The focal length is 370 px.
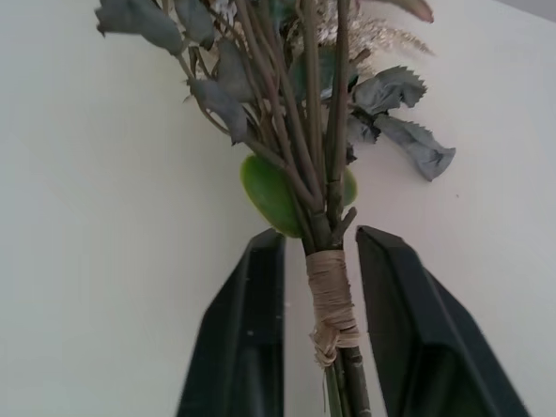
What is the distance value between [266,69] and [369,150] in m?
0.078

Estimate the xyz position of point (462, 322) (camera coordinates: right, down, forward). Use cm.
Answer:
(3.4, 2.1, 6.6)

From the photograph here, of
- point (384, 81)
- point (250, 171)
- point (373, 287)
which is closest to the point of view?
point (373, 287)

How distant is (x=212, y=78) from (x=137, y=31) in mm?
36

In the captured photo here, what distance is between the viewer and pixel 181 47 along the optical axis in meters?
0.119

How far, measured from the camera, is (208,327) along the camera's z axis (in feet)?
0.223

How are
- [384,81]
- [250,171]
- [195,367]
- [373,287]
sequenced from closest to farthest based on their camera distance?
[195,367], [373,287], [250,171], [384,81]

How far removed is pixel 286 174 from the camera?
4.38 inches

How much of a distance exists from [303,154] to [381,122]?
0.077 m

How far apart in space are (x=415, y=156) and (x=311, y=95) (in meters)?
0.081

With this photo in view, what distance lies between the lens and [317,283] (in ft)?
0.342

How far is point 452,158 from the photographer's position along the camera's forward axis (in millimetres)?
175

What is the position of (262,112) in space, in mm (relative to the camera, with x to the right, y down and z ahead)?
(-5, -30, 114)

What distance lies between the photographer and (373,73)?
174 millimetres

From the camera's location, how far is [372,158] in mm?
173

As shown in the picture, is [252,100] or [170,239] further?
[170,239]

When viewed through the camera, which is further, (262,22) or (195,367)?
(262,22)

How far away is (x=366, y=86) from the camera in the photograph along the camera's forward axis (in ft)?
0.531

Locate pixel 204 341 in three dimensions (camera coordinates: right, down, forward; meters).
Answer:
(-0.013, 0.024, 0.066)

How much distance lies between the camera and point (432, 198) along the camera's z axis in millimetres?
168
